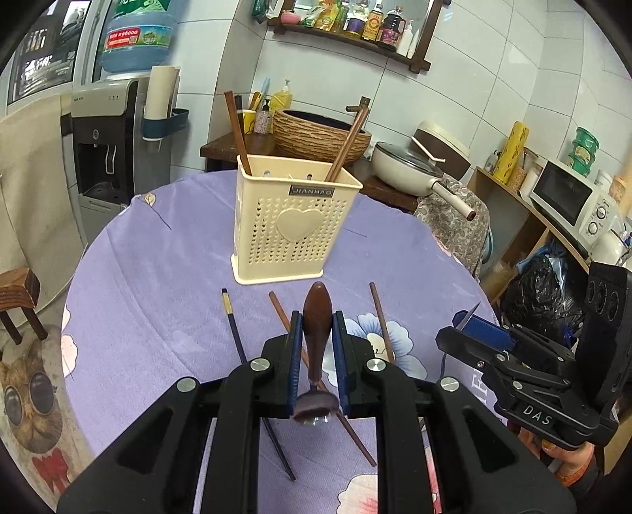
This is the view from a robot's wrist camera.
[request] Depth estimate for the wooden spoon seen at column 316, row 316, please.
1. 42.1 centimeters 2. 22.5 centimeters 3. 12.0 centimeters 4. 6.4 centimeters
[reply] 3.
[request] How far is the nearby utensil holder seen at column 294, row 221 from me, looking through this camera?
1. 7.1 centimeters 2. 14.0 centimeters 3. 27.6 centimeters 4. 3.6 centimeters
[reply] 3.
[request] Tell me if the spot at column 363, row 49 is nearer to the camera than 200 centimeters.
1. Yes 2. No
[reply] 1.
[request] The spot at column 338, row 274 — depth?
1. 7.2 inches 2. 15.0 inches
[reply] 2.
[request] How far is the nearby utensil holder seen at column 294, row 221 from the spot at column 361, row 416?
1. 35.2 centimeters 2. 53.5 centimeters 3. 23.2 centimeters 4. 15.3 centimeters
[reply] 3.
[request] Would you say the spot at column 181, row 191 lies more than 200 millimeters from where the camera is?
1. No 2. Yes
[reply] 2.
